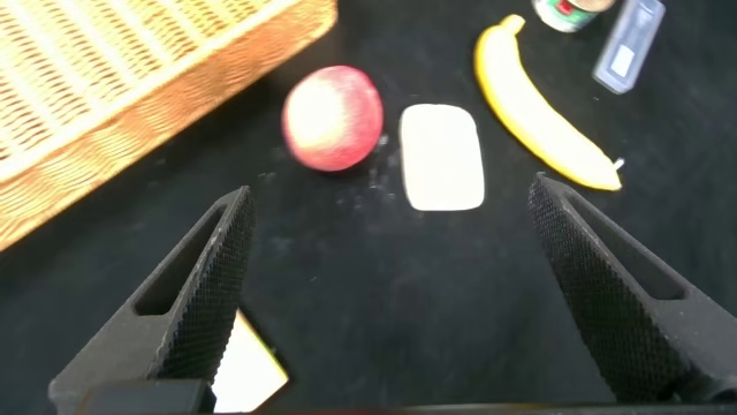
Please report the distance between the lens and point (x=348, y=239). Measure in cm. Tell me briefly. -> 28.6 cm, roughly.
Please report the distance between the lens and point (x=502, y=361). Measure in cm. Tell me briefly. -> 29.1 cm, roughly.
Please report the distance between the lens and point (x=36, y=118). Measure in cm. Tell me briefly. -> 25.1 cm, roughly.
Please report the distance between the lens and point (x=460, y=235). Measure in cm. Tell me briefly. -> 30.6 cm, roughly.
